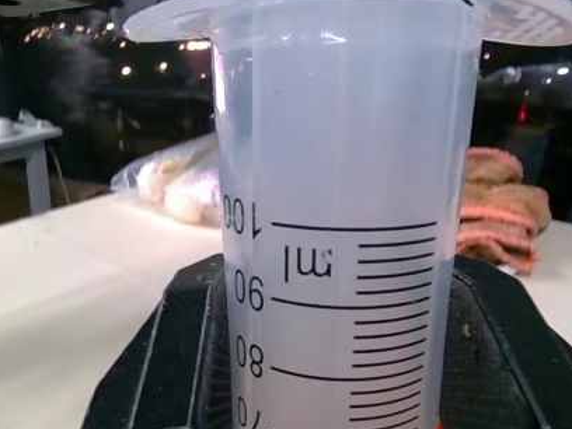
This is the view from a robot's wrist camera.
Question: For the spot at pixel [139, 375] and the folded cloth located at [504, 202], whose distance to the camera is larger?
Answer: the folded cloth located at [504, 202]

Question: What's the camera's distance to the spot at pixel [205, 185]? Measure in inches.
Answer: ~25.0 in

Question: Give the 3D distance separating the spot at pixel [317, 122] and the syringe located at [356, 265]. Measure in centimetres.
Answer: ~1.8 cm

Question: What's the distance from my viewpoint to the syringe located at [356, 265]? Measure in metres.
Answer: ~0.069 m

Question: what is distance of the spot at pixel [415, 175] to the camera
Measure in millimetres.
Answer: ~69 mm

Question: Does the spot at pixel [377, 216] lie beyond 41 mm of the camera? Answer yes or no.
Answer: yes

